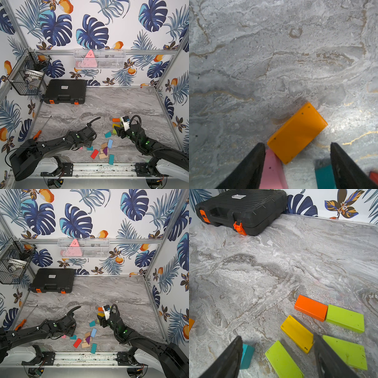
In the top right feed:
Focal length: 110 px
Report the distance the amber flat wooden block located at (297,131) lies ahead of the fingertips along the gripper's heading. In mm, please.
14 mm.
